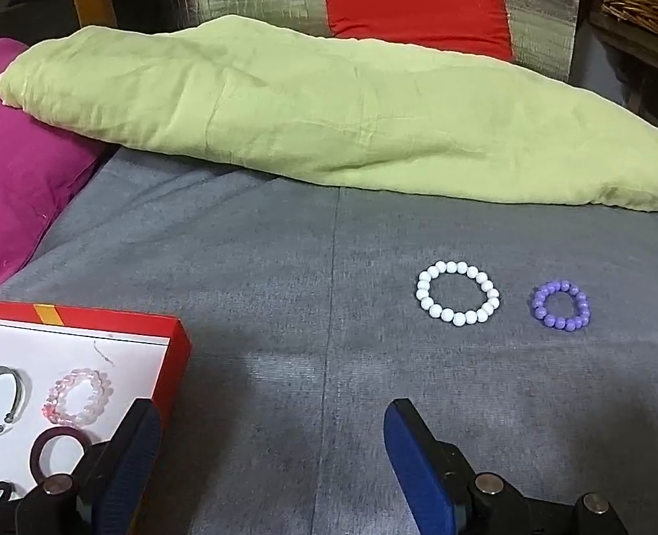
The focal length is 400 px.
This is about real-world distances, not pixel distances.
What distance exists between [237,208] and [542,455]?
0.33 metres

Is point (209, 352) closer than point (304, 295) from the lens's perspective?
Yes

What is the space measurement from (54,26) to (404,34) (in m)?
0.76

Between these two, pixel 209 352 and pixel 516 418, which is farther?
pixel 209 352

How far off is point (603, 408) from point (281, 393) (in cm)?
22.8

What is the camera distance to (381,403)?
0.23 meters

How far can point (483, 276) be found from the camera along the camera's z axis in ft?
1.00

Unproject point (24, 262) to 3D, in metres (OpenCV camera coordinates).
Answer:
(-0.317, -0.012, 0.332)

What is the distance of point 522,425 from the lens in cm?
21.6

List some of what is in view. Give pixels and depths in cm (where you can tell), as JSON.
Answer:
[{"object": "purple bead bracelet", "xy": [560, 306]}, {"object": "red cushion", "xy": [420, 13], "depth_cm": 70.9}, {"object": "maroon ring bangle", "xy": [56, 451]}, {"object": "grey cloth", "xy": [303, 311], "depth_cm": 28.9}, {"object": "white bead bracelet", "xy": [457, 293]}, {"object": "pink bead bracelet", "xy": [77, 397]}]

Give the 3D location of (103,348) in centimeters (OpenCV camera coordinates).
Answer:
(-16.2, 5.7, 25.0)

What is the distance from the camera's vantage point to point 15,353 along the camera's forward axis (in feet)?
0.80

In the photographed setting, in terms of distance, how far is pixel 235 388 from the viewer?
9.48 inches

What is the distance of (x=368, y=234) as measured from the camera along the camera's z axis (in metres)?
0.35

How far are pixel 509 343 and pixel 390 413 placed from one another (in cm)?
18.9

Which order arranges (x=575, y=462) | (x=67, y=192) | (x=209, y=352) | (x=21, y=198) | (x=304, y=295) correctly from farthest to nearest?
(x=67, y=192), (x=21, y=198), (x=304, y=295), (x=209, y=352), (x=575, y=462)

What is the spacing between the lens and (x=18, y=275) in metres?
0.30

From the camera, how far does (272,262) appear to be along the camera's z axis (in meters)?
0.33
